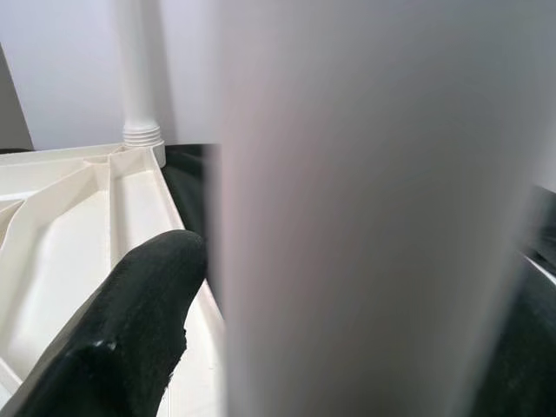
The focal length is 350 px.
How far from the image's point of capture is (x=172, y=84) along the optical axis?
475 mm

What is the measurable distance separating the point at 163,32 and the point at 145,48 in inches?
1.28

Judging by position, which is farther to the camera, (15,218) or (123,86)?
(123,86)

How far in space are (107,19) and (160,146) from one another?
6.73 inches

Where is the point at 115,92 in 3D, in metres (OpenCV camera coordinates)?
(-0.223, -0.153, 0.485)

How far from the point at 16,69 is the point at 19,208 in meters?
0.305

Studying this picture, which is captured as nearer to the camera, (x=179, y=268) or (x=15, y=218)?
(x=179, y=268)

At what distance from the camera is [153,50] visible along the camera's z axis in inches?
18.15

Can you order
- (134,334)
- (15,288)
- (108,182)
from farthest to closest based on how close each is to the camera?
(108,182) > (15,288) > (134,334)

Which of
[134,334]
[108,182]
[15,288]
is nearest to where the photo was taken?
[134,334]

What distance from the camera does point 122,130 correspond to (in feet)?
1.642

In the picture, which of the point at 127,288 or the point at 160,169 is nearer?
the point at 127,288

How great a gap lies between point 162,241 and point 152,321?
3.5cm

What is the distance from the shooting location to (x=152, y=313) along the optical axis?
6.6 centimetres

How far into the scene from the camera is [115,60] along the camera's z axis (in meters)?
0.469

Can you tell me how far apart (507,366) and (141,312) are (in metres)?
0.068

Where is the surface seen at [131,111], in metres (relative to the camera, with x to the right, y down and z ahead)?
(-0.204, -0.127, 0.490)

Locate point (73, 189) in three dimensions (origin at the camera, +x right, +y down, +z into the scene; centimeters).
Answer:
(-20.9, -1.4, 35.9)

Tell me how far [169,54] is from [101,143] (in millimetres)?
168

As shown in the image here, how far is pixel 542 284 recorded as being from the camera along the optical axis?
0.204ft

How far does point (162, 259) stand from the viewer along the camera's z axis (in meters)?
0.076

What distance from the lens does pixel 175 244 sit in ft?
0.266

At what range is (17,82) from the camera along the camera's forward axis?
0.494m
